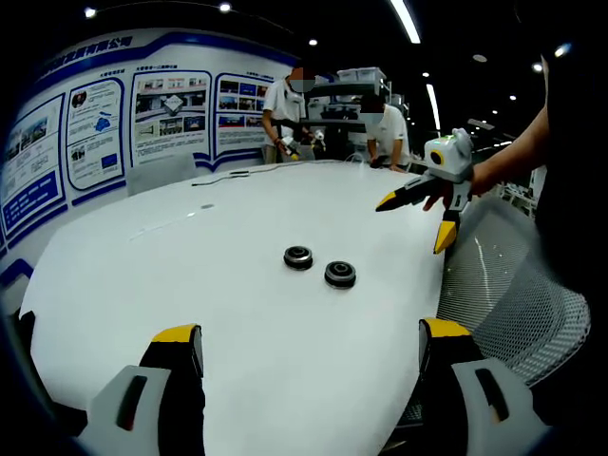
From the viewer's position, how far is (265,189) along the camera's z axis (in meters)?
0.716

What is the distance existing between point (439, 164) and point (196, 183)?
3.050 ft

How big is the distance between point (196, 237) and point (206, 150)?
6.920 ft

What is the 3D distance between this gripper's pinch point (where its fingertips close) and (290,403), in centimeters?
8.5

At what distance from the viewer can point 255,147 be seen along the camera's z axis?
2497 mm

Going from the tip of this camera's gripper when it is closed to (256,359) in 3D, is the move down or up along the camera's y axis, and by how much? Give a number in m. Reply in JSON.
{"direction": "down", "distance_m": 0.063}

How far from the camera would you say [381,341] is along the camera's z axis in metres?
0.182

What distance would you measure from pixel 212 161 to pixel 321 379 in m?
2.485

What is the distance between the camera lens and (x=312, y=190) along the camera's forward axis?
0.715 m

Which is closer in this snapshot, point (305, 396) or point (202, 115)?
point (305, 396)

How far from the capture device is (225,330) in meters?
0.188

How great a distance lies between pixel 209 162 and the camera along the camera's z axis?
6.841ft

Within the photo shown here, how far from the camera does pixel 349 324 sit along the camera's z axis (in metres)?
0.206

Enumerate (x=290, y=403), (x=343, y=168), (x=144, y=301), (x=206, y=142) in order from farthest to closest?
(x=206, y=142) → (x=343, y=168) → (x=144, y=301) → (x=290, y=403)

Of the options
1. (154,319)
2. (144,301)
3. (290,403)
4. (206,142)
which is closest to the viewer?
(290,403)

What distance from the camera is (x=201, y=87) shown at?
1.579 metres

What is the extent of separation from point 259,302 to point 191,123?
2.291m

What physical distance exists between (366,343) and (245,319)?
134 mm

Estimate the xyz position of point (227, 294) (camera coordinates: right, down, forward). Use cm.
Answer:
(-10.4, 7.9, 23.9)

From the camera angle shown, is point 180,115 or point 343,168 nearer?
point 343,168

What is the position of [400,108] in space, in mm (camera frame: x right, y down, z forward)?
(1576, -2109, 2682)

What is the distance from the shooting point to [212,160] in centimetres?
209.9

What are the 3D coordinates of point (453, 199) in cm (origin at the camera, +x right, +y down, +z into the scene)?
(21.5, -4.9, 23.8)

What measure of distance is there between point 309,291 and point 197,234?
280 mm

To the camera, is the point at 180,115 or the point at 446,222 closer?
the point at 446,222

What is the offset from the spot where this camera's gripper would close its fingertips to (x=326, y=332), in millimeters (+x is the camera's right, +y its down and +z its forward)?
(16, 47, 81)

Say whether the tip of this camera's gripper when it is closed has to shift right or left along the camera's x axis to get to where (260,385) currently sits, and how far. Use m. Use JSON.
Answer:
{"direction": "left", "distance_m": 0.045}
